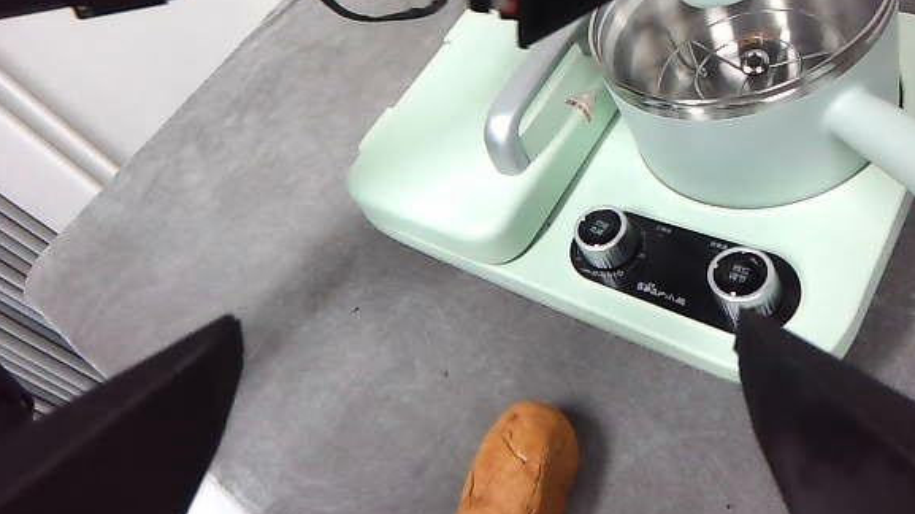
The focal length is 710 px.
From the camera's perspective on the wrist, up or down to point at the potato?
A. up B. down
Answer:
B
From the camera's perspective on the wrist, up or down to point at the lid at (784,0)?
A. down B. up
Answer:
B
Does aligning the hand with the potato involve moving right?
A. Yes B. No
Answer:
A
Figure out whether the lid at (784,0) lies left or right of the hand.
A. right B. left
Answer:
A
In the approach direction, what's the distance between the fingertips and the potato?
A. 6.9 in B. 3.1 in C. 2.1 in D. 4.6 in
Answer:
A
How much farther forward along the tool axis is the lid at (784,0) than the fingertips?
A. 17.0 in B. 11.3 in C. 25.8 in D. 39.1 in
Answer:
B
